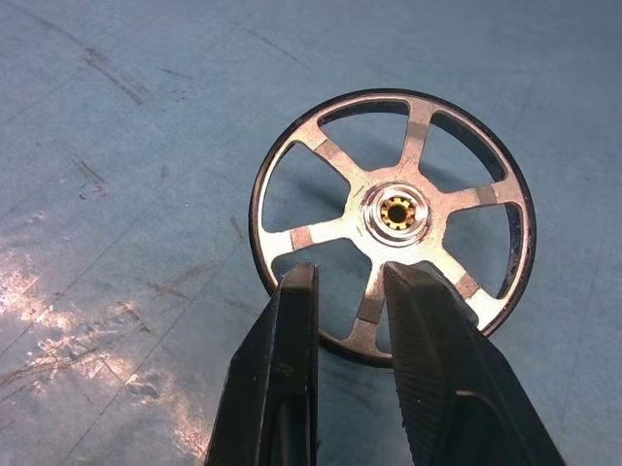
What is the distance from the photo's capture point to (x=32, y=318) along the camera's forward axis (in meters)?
0.126

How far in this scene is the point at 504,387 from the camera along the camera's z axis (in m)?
0.063

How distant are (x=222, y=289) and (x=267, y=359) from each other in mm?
71

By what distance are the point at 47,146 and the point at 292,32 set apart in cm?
12.9

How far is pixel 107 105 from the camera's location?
0.545 feet

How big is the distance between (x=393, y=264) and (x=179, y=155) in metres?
0.103

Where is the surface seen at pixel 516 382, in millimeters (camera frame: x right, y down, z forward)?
(36, 25, 64)

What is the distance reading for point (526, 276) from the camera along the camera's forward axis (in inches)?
4.23

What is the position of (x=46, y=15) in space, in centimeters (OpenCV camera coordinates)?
(-12.7, -10.7, 18.7)

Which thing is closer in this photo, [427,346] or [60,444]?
[427,346]

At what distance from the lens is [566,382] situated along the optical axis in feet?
0.451

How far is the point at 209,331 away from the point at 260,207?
0.045 meters

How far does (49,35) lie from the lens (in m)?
0.181

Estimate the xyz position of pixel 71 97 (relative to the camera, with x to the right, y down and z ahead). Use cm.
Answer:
(-10.2, -6.0, 16.7)

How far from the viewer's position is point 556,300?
0.151 meters

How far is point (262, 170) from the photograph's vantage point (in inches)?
5.01

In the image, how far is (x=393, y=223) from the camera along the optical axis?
4.18 inches

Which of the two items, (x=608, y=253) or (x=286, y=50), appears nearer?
(x=608, y=253)

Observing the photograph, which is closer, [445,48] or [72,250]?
[72,250]

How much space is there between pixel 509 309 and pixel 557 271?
6.8cm

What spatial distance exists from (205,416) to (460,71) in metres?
0.201

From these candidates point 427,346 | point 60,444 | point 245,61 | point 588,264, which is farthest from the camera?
point 245,61

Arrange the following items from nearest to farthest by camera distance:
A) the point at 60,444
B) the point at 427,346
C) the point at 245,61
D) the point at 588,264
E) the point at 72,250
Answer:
the point at 427,346
the point at 60,444
the point at 72,250
the point at 588,264
the point at 245,61
